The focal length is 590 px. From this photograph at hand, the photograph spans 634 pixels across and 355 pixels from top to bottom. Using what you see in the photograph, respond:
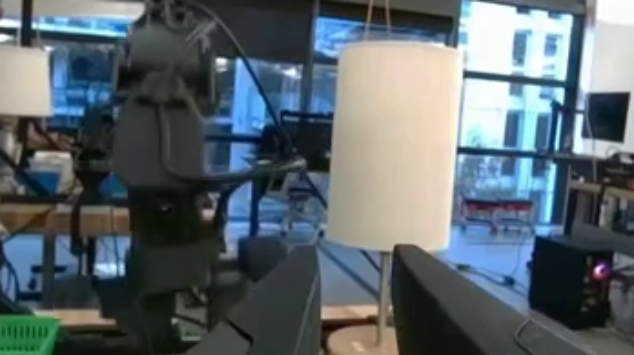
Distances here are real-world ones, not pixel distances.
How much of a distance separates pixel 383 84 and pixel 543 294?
3.405 m

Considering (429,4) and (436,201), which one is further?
(429,4)

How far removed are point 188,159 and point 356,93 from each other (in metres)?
0.322

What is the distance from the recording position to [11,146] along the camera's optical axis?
1893mm

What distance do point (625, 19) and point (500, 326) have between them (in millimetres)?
5803

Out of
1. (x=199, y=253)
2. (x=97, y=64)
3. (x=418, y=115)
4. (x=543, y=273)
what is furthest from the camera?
(x=97, y=64)

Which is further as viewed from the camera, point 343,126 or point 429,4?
point 429,4

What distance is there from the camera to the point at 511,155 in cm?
544.0

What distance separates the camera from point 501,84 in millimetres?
5398

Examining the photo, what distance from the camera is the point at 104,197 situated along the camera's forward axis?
1.772 metres

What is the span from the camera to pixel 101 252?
1.714 m

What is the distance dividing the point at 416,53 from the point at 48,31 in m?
4.925

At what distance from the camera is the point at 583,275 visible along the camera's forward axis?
349.1cm

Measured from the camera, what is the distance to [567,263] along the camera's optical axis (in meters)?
3.565

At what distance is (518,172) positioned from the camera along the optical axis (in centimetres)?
545.3

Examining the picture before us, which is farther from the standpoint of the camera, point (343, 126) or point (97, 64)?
point (97, 64)

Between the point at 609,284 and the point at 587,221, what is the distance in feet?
1.383

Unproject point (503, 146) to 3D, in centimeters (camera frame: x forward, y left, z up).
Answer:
(544.0, -170.6, 28.4)

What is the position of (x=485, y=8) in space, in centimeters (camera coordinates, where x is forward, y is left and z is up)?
(533.1, -151.2, 152.3)

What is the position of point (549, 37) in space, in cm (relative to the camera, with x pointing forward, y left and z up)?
(539.1, -211.0, 127.6)

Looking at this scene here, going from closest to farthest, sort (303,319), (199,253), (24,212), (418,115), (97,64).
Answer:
1. (303,319)
2. (199,253)
3. (418,115)
4. (24,212)
5. (97,64)

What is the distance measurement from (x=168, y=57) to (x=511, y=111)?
5351 mm

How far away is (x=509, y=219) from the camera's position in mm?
5412
